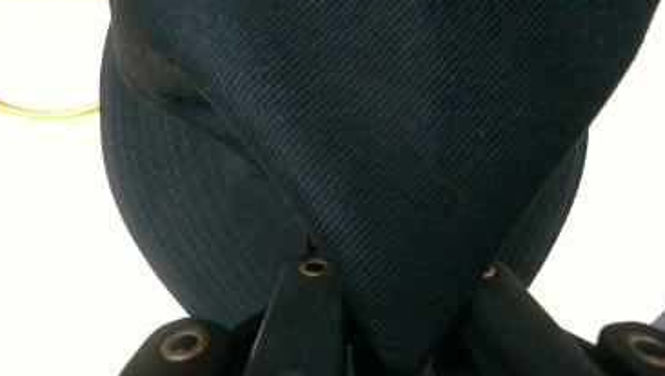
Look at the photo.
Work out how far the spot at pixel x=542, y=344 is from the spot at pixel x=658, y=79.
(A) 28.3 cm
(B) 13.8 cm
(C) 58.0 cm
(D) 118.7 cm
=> (A) 28.3 cm
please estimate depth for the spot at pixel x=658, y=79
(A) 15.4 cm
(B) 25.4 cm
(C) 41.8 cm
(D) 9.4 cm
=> (B) 25.4 cm
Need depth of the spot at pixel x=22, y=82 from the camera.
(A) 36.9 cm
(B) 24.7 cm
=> (B) 24.7 cm
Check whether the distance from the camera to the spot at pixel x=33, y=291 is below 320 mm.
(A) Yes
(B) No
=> (A) Yes
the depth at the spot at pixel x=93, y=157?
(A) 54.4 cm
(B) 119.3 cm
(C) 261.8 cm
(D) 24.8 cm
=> (D) 24.8 cm
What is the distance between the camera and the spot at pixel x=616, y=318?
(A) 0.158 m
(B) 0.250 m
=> (B) 0.250 m
